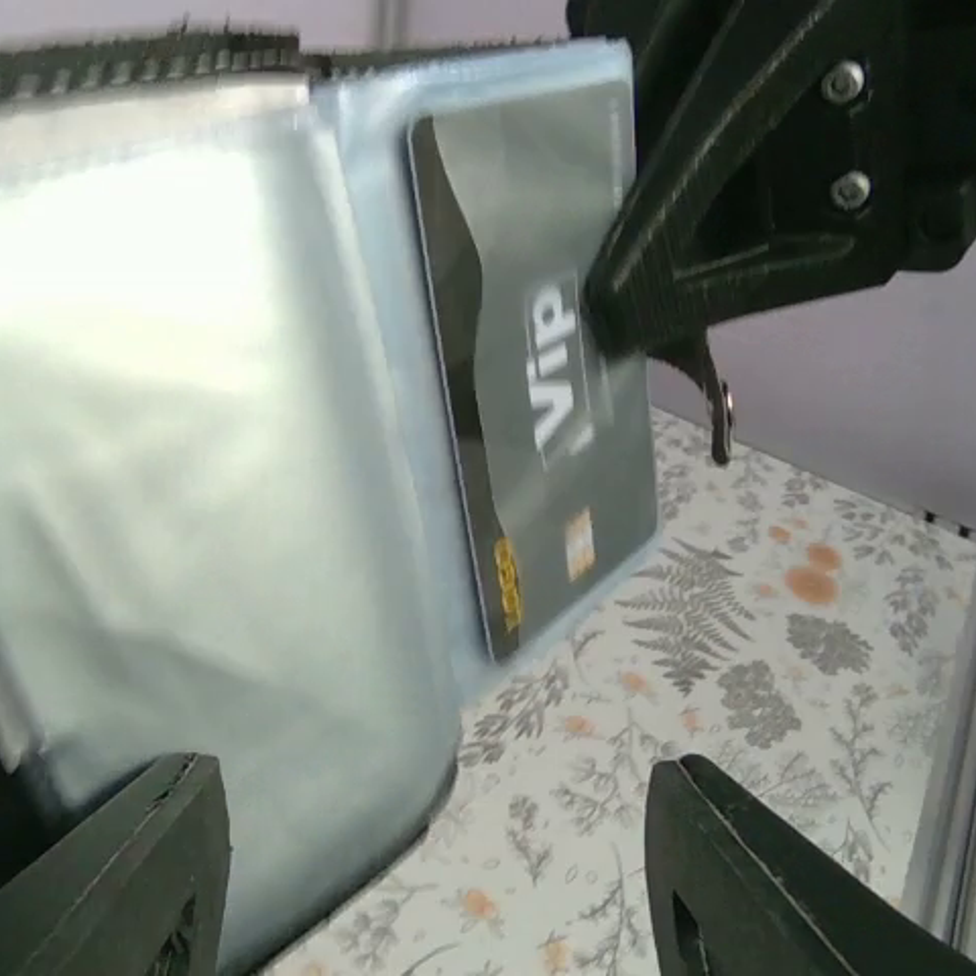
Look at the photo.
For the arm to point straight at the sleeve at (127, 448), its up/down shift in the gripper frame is 1.4 in up.
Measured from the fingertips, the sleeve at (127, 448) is 2.0 in away.
